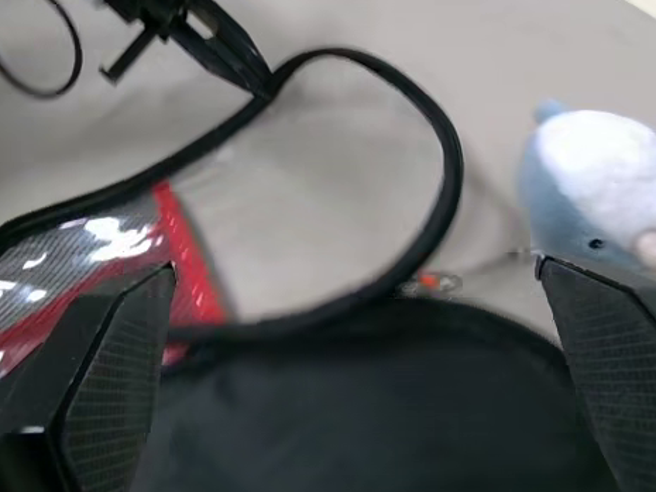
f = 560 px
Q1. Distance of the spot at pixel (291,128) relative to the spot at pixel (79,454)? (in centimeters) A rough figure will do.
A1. 30 cm

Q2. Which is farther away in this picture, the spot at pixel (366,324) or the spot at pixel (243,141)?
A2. The spot at pixel (243,141)

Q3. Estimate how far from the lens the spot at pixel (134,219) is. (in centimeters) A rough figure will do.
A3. 31 cm

